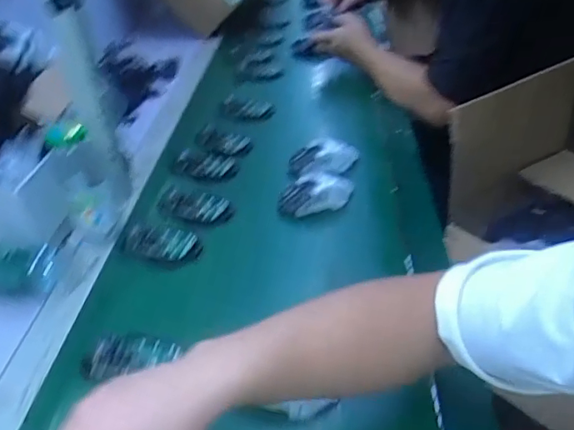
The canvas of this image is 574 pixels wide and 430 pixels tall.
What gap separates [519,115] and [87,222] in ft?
2.19

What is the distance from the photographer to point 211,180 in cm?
88.0

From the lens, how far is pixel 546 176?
36.02 inches

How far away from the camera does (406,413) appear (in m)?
0.49

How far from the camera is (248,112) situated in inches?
42.51

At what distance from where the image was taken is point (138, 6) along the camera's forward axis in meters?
1.58

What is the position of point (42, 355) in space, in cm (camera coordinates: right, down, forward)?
(-27.3, 15.8, 59.4)

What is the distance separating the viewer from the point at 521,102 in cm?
84.0

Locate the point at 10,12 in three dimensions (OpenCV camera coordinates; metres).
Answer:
(-0.409, -0.298, 0.823)

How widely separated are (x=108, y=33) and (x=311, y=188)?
3.842 feet

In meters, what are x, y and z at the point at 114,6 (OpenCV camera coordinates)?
(-0.492, -0.593, 1.586)

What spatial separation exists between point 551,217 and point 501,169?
5.60 inches

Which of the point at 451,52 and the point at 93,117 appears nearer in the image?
the point at 93,117

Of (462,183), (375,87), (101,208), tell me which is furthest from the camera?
(375,87)

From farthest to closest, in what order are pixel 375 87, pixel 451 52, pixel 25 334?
pixel 375 87
pixel 451 52
pixel 25 334

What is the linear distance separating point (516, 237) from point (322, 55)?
59.5 centimetres

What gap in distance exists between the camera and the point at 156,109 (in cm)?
118.2

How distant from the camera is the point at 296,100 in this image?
3.845 feet

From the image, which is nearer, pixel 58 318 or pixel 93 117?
pixel 58 318

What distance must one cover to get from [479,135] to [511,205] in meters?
0.17

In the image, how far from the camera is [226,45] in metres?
1.35

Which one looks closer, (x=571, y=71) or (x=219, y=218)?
(x=219, y=218)

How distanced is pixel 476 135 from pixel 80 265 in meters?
0.60
